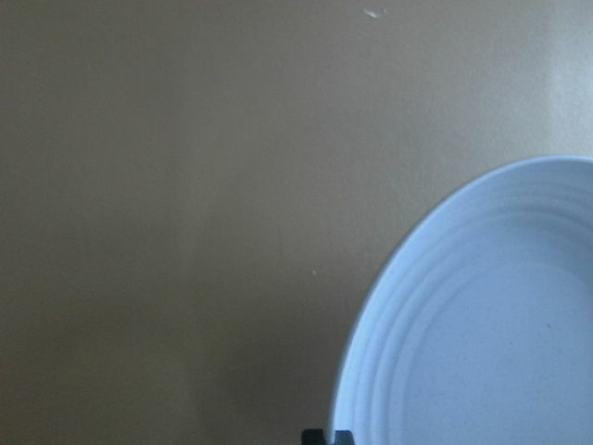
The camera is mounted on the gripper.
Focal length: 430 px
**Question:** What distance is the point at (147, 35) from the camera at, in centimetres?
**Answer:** 21.5 centimetres

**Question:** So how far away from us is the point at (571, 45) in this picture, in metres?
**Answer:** 0.317 metres

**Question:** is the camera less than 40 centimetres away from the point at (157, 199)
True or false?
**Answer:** true

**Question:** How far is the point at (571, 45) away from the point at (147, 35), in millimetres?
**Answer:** 298 millimetres

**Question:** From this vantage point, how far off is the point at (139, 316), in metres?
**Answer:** 0.207 metres

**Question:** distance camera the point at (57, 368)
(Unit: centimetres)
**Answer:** 19.4 centimetres

